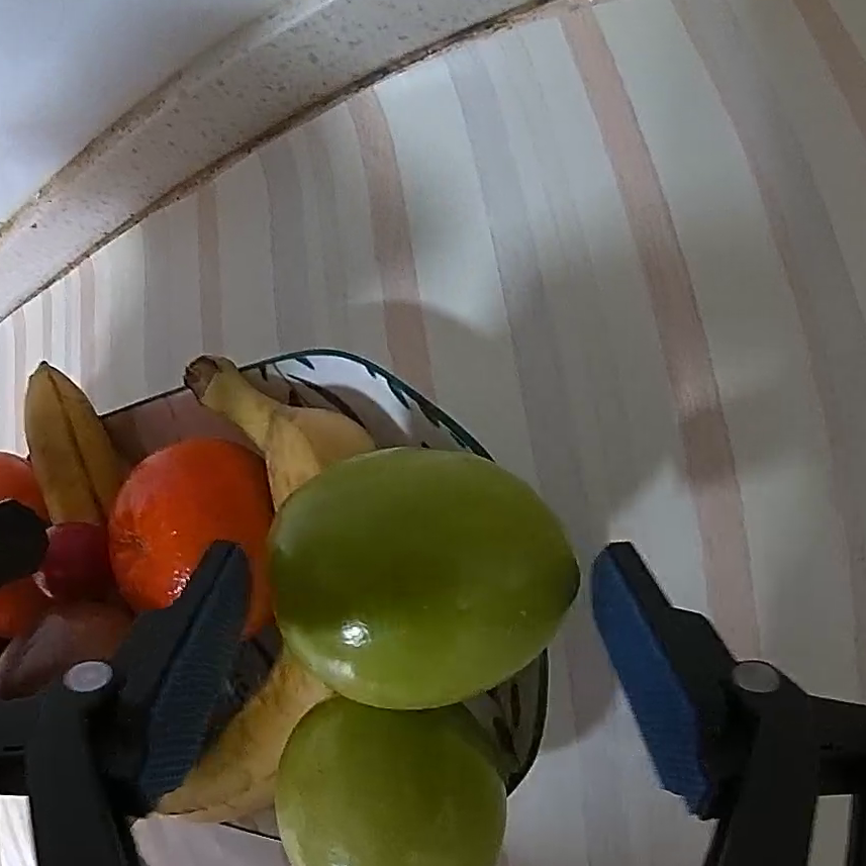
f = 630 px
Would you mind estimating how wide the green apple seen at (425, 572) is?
Approximately 6 cm.
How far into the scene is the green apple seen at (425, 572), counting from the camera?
Approximately 10 cm.
